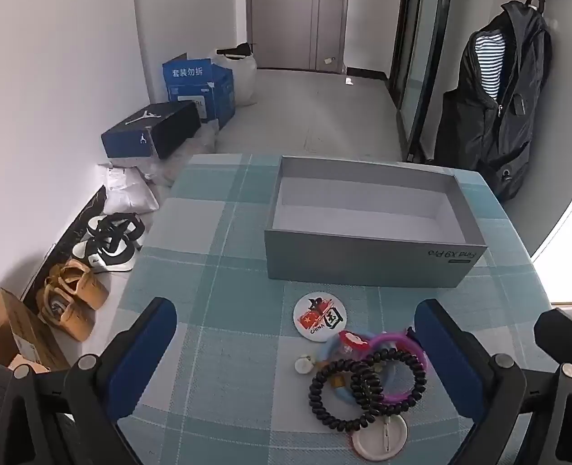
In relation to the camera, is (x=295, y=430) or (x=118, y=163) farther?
(x=118, y=163)

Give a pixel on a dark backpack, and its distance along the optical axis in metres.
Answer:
(494, 97), 0.360 metres

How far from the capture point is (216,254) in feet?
0.849

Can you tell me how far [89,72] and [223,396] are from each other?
1.079 meters

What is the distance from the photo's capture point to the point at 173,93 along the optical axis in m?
1.186

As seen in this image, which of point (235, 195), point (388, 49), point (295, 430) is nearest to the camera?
point (295, 430)

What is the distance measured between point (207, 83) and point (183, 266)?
118.1 cm

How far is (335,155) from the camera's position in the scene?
1172 mm

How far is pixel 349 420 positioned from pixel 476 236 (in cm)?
18.1

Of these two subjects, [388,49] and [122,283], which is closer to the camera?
[122,283]

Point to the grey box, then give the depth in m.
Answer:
(367, 228), 0.278 m

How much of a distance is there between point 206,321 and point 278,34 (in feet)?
8.137

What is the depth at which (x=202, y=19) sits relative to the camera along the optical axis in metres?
1.334

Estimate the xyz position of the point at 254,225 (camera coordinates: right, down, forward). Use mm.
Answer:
(-32, -7, 284)

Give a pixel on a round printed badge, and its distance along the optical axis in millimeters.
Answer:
(322, 316), 212 millimeters

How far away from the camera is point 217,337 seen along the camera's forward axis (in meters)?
0.204

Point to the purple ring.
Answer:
(390,338)

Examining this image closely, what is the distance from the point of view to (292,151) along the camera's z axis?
1186mm

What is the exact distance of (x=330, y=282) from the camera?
0.773ft

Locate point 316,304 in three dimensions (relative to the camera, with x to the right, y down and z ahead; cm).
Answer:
(2.4, 5.7, 21.7)

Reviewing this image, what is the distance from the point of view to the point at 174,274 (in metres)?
0.241
